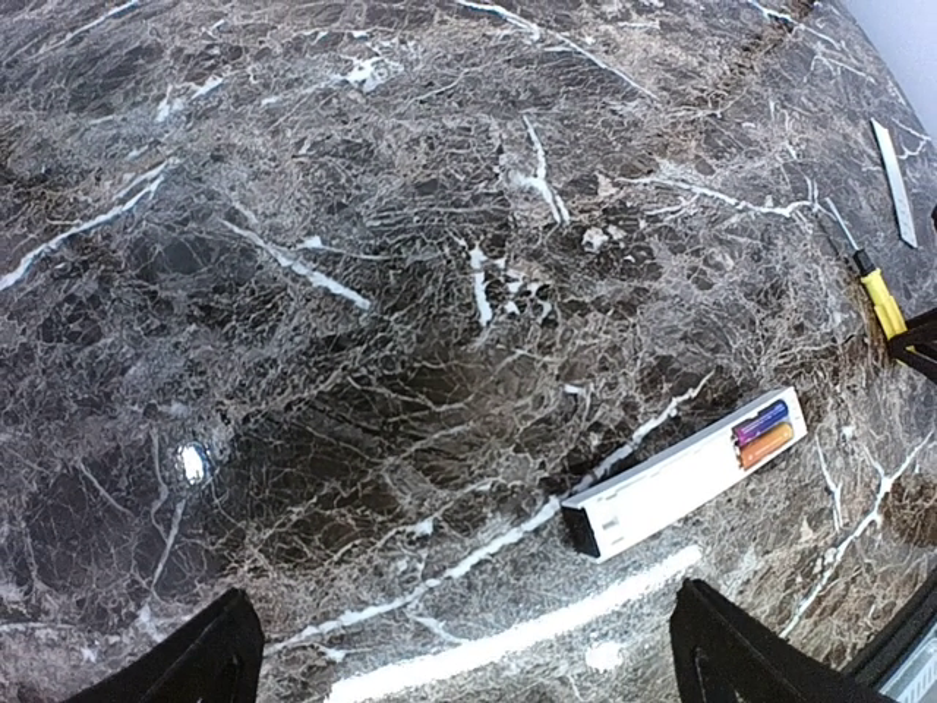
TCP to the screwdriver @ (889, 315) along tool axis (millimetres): 214
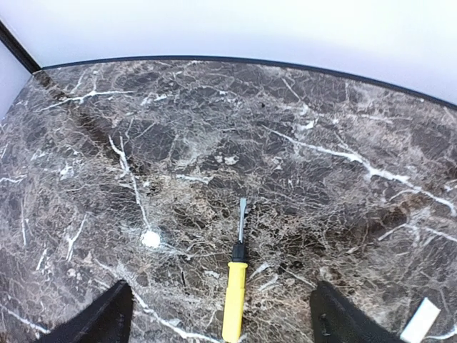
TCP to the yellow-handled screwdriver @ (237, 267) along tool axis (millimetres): 100
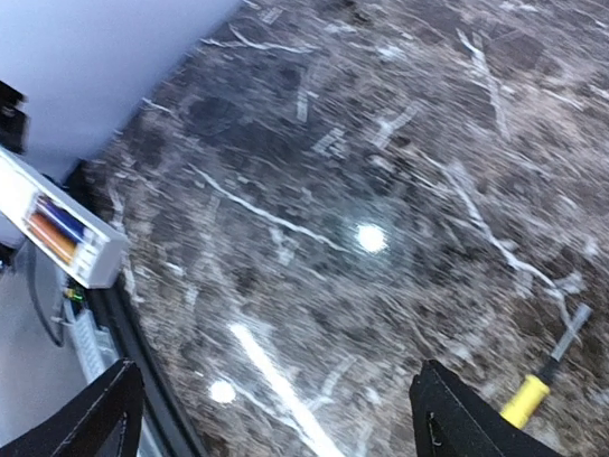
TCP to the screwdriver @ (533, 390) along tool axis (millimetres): 63
